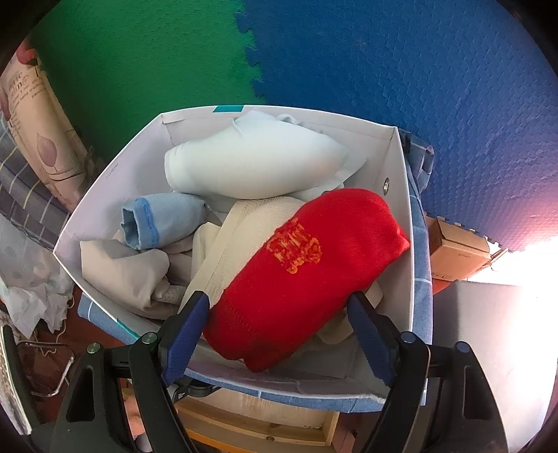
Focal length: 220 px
[request] Would you say the box near (x=458, y=252) is closer to the viewer than the red cloth near (x=340, y=241), or farther from the viewer?
[reply] farther
[request] Would you say the red cloth near (x=340, y=241) is narrower than 120 millimetres? (Y/N)
[reply] Y
[request] Going by the photo, to move the red cloth near (x=340, y=241) to where the box near (x=458, y=252) is, would you go right or left?
[reply] right
